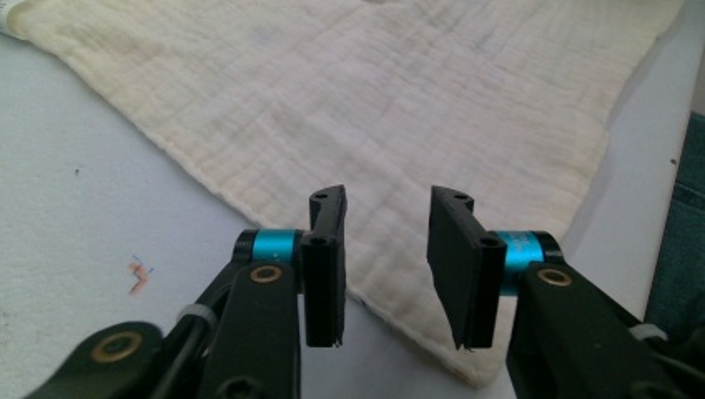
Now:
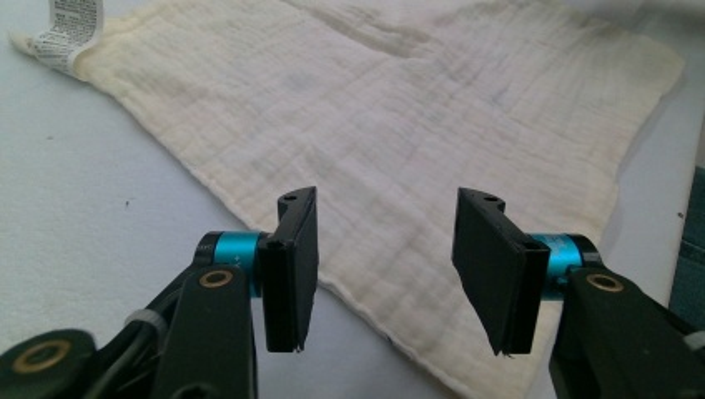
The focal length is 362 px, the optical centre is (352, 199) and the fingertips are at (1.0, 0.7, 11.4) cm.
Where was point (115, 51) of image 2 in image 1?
[56, 6]
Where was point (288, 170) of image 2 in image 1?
[253, 128]
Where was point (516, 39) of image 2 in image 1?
out of view
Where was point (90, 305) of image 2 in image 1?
[38, 281]
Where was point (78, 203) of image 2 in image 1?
[22, 173]
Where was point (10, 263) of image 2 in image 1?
out of view
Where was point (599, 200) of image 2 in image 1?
[588, 148]
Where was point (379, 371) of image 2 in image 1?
[353, 334]
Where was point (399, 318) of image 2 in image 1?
[374, 280]
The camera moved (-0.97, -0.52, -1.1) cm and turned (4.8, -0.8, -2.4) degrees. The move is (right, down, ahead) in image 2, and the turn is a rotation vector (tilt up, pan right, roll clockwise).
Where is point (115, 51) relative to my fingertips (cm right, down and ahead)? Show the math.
In image 1: (56, 6)
Lens distortion: small
Corrected for the turn = (56, 6) rotated by (-4.8, 0.8, 2.4) degrees = (83, 34)
Disparity in x = 83 - 115 = -32 px
Pixels from centre = 83 - 352 = -269 px
Depth = (focal length * move right - pixels from centre * move ahead) / disparity = (362 * (-0.97) - (-269) * (-1.1)) / (-32) = (-351.14 - 295.9) / (-32) = -647.04 / (-32) = 20.2 cm
Right of the camera ≈ -13.4 cm
Down from the camera ≈ -8.3 cm
Offset = (right, down, depth) - fingertips = (-13.4, -8.3, 20.2) - (1.0, 0.7, 11.4) = (-14.4, -9.0, 8.8) cm
Between the fingers? no
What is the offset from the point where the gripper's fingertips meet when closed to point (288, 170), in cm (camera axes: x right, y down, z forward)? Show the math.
In image 1: (253, 128)
Lens distortion: small
Corrected for the turn = (253, 128) rotated by (-4.8, 0.8, 2.4) degrees = (262, 155)
Disparity in x = 262 - 288 = -26 px
Pixels from centre = 262 - 352 = -90 px
Depth = (focal length * move right - pixels from centre * move ahead) / disparity = (362 * (-0.97) - (-90) * (-1.1)) / (-26) = (-351.14 - 99) / (-26) = -450.14 / (-26) = 17.3 cm
Right of the camera = (x - centre x) * depth / focal length = (288 - 352) * 17.3 / 362 = -3.1 cm
Down from the camera = (y - centre y) * depth / focal length = (170 - 199) * 17.3 / 362 = -1.4 cm
Offset = (right, down, depth) - fingertips = (-3.1, -1.4, 17.3) - (1.0, 0.7, 11.4) = (-4.1, -2.1, 5.9) cm
Between the fingers? no
